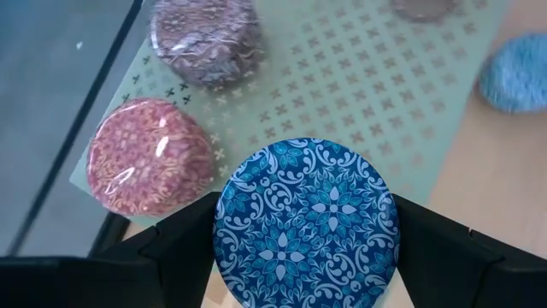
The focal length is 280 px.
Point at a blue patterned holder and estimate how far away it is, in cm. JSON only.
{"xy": [306, 230], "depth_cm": 8.8}
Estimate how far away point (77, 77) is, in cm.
149.3
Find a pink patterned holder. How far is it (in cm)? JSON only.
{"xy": [149, 157], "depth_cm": 13.5}
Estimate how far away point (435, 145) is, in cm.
14.1
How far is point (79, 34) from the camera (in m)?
1.560
